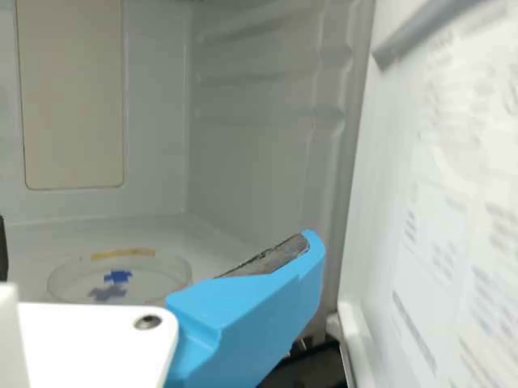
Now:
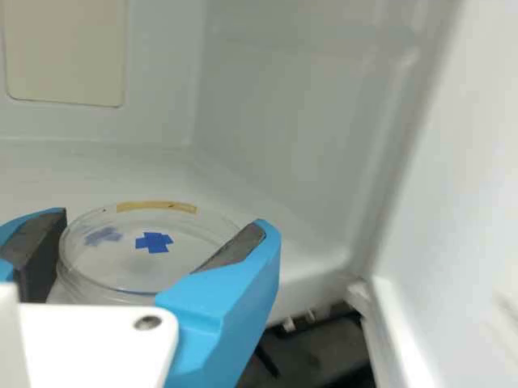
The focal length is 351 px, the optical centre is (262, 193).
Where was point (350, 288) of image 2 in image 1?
[328, 319]
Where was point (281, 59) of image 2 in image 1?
[250, 134]
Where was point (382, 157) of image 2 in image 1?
[333, 203]
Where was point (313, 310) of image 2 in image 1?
[298, 343]
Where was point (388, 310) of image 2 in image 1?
[348, 328]
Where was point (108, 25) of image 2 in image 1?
[109, 121]
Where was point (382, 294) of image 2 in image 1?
[344, 316]
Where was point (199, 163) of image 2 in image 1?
[192, 226]
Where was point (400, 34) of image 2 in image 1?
[330, 111]
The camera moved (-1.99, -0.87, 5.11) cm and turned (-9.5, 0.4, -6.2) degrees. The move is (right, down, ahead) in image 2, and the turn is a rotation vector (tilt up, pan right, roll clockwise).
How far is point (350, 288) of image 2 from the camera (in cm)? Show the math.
Match in image 1: (328, 319)
Lens distortion: small
Corrected for the turn = (328, 319) rotated by (9.5, -0.4, 6.2) degrees = (312, 262)
Shift in x = 312 − 350 = -38 px
Pixels from centre = 312 − 262 = 50 px
Depth = (focal length × move right − pixels from centre × move ahead) / shift = (351 × (-1.99) − 50 × 5.11) / (-38) = (-698.49 − 255.5) / (-38) = -953.99 / (-38) = 25.1 cm
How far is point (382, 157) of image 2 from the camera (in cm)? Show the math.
Match in image 1: (333, 203)
Lens distortion: small
Corrected for the turn = (333, 203) rotated by (9.5, -0.4, 6.2) degrees = (333, 152)
Shift in x = 333 − 382 = -49 px
Pixels from centre = 333 − 262 = 71 px
Depth = (focal length × move right − pixels from centre × move ahead) / shift = (351 × (-1.99) − 71 × 5.11) / (-49) = (-698.49 − 362.81) / (-49) = -1061.3 / (-49) = 21.7 cm
